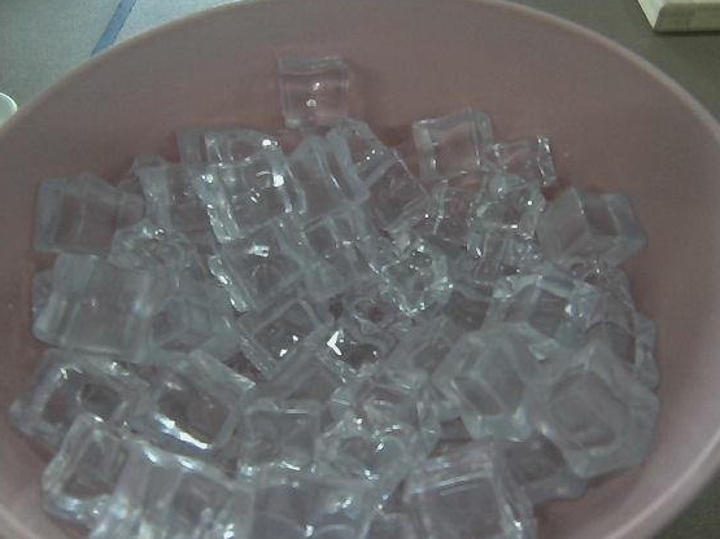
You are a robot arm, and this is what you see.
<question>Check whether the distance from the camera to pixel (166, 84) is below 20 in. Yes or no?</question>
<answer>Yes</answer>
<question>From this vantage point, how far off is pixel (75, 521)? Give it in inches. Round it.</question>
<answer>Close to 4 in.</answer>
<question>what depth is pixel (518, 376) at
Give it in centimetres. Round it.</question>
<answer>15 cm.</answer>
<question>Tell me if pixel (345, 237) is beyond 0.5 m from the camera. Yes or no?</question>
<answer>No</answer>
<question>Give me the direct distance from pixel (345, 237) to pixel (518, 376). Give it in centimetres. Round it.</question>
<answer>Roughly 7 cm.</answer>
